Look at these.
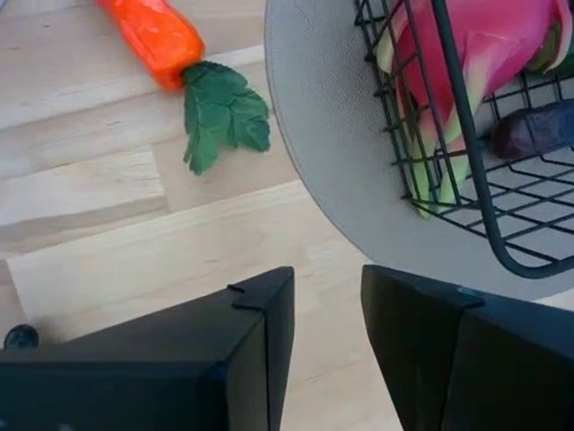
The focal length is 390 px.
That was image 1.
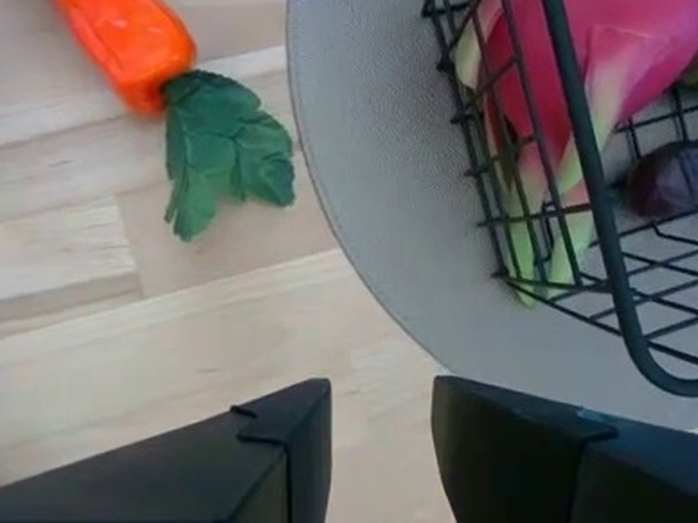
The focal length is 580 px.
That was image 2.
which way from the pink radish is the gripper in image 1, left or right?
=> Left
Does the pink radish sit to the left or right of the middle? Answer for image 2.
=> Right
